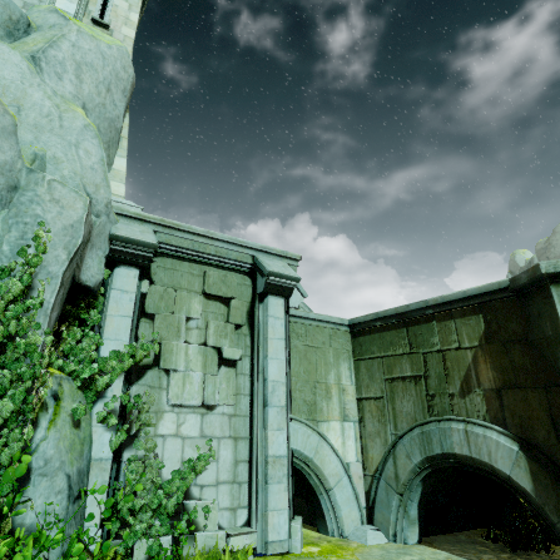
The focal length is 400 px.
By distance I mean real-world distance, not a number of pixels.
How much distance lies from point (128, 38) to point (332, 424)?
11.5 metres

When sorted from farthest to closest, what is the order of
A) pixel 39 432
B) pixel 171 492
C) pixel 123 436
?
pixel 171 492 > pixel 123 436 > pixel 39 432

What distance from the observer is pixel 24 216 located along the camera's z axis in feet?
16.9

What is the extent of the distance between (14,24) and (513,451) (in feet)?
40.8

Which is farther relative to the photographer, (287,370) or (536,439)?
(287,370)

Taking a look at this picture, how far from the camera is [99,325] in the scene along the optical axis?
7116 mm

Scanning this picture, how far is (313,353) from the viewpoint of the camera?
1059 centimetres

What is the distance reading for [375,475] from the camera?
1003 centimetres

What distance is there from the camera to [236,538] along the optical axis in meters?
7.63

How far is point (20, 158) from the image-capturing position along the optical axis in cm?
528

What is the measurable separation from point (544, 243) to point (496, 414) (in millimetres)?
42836

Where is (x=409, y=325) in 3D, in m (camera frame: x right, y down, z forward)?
(2.98, 0.99, 10.05)

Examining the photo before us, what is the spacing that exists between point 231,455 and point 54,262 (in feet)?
17.0

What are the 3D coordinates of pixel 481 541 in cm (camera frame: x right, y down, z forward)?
(429, 558, 999)

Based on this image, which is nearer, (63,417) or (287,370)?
(63,417)

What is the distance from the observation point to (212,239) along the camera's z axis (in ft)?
29.5

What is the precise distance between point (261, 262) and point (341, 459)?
4922 millimetres

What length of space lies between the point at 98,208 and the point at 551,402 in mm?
8507

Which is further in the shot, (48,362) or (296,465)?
(296,465)

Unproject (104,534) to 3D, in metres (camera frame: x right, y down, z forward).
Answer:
(-2.76, 3.89, 6.50)

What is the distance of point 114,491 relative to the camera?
22.1 feet

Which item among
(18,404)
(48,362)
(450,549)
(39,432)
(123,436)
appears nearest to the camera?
(18,404)

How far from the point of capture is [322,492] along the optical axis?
967cm
